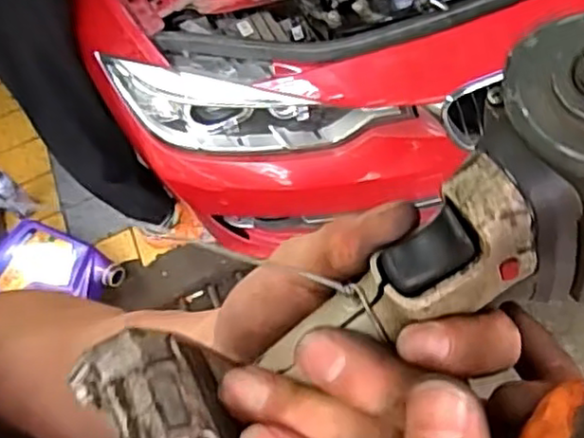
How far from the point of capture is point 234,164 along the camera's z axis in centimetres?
123.0

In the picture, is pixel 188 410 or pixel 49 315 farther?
pixel 49 315

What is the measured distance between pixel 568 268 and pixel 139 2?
1.13 m

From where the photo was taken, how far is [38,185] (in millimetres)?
2095

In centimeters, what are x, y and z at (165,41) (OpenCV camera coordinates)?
(-21.2, -30.7, 115.0)

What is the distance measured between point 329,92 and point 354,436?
95.0 cm

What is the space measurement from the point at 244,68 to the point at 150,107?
21.7 cm

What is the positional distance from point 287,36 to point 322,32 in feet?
0.21

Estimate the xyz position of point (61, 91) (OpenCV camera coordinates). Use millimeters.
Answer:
(-436, -250, 1341)

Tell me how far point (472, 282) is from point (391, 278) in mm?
25

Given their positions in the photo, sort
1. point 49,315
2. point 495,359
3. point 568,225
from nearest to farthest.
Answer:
point 568,225 → point 495,359 → point 49,315

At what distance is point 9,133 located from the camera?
7.329 feet

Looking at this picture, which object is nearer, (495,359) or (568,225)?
(568,225)

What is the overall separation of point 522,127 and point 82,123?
4.370 feet

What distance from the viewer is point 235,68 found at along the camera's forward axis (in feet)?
3.67

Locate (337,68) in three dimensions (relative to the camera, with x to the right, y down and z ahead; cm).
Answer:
(7.7, -25.1, 107.5)

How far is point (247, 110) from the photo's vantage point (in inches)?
45.61

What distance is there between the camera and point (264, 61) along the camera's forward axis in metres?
1.10

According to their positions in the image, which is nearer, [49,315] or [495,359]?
[495,359]

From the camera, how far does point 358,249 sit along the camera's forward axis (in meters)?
0.20

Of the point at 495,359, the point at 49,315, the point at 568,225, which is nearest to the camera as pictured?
the point at 568,225

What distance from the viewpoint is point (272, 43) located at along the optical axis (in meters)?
1.11

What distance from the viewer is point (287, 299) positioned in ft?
0.80
